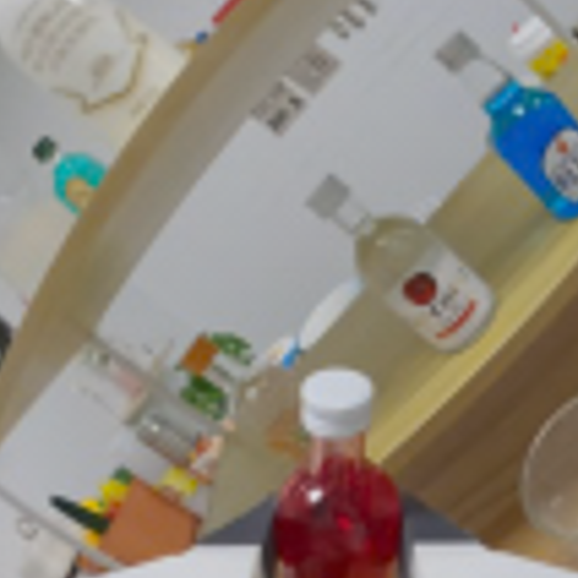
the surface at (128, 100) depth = 6.8 in
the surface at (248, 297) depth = 84.7 in
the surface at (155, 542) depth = 26.8 in
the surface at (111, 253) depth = 9.2 in
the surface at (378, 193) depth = 78.0 in
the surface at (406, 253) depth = 7.7 in
